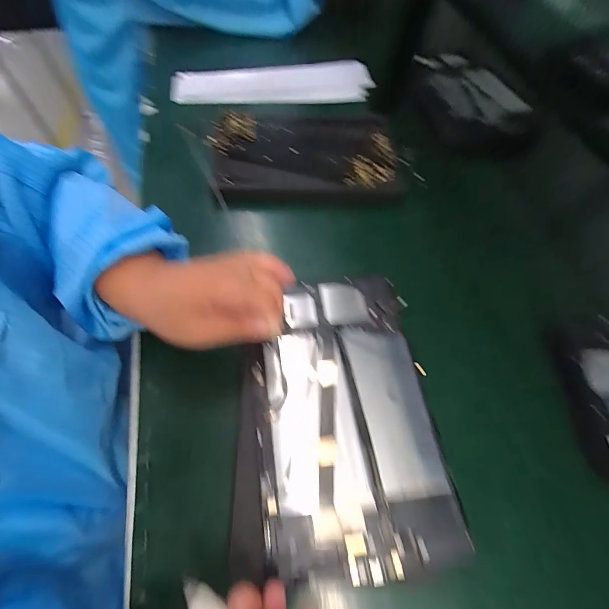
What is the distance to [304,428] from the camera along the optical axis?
26.6 cm

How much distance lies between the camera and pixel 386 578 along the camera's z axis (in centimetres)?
21.8

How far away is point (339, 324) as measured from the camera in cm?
31.2

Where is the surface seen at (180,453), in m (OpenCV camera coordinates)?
(-0.110, 0.133, 0.277)

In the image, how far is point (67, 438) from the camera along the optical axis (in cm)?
21.7

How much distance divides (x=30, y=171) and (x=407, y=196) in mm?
380

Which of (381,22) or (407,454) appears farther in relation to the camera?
(381,22)

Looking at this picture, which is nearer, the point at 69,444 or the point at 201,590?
the point at 201,590

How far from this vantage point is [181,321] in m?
0.222

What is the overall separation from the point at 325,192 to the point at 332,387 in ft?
0.797

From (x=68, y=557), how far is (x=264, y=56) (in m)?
0.815

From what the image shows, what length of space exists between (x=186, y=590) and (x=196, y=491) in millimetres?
87

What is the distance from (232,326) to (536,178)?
78.6 cm

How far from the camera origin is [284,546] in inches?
8.86

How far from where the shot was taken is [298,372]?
28.7 cm

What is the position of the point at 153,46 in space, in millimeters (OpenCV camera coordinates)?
(-279, -475, 579)

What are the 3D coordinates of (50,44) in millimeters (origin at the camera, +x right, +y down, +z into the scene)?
(-1003, -1023, 1222)

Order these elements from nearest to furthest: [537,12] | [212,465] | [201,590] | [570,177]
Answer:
[201,590] < [212,465] < [570,177] < [537,12]

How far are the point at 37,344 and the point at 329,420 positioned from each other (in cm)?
22.0

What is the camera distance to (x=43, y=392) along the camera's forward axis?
201 mm

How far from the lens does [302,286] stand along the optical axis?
32.8 cm

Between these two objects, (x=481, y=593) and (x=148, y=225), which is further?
(x=481, y=593)

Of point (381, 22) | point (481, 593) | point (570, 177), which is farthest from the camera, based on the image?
point (570, 177)
